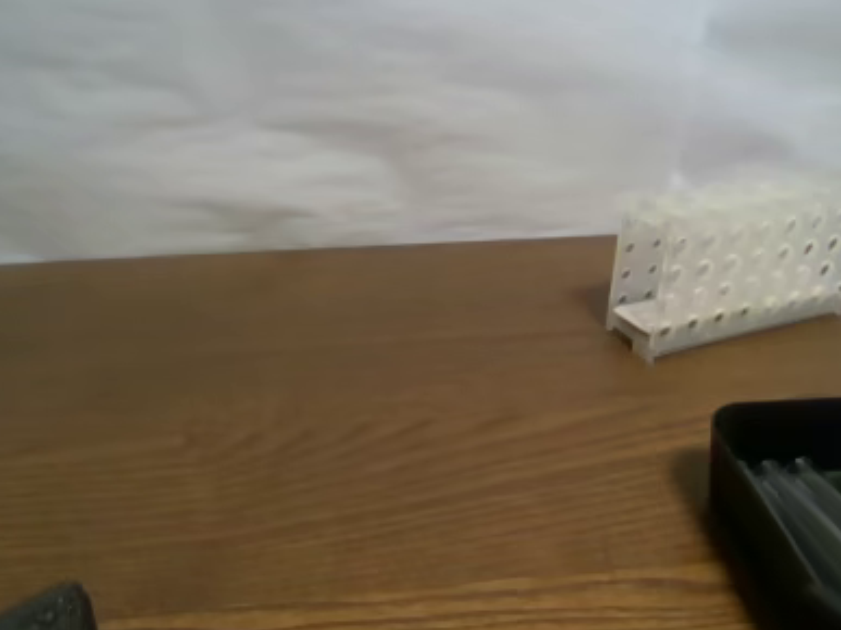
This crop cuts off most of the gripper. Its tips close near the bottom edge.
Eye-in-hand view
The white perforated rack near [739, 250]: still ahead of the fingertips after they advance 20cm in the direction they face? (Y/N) Y
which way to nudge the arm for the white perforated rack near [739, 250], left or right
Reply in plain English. Right, no doubt.
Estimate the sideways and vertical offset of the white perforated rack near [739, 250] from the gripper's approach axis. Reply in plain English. The gripper should go 18.0cm right and 5.3cm down.
